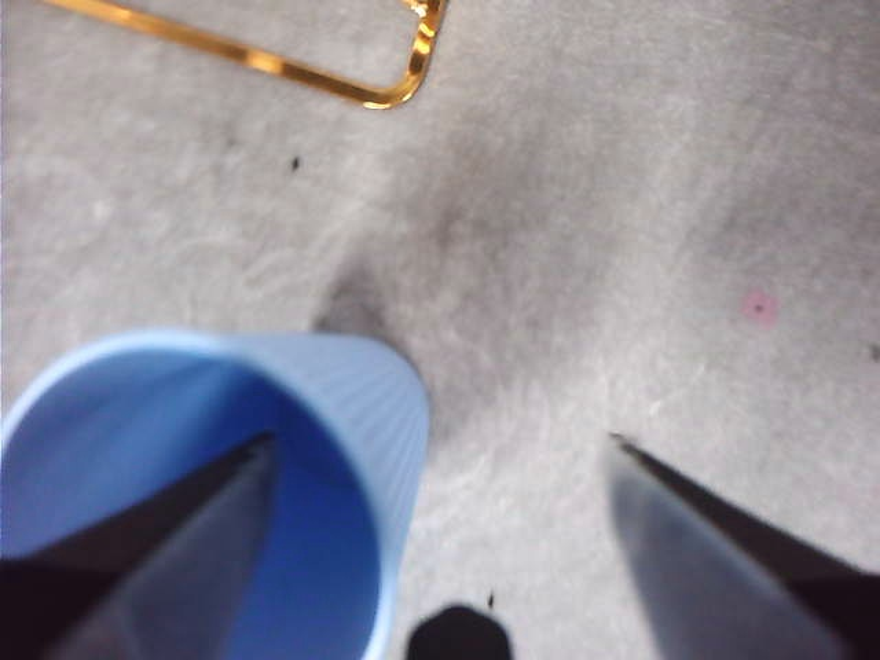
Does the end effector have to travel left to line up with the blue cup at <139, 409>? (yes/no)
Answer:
yes
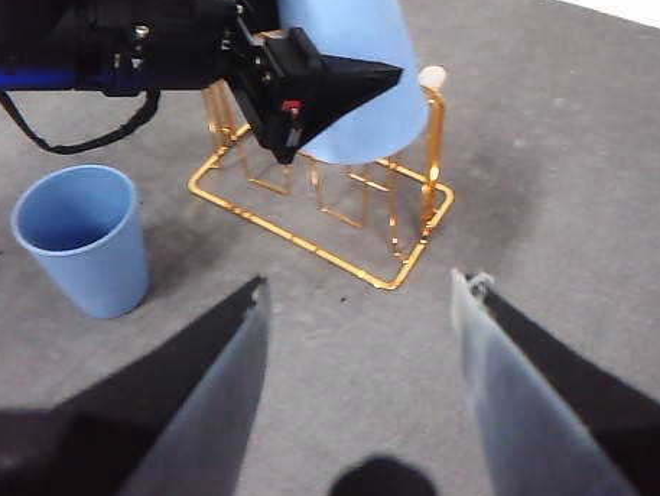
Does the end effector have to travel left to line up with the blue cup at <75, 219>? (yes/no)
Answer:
yes
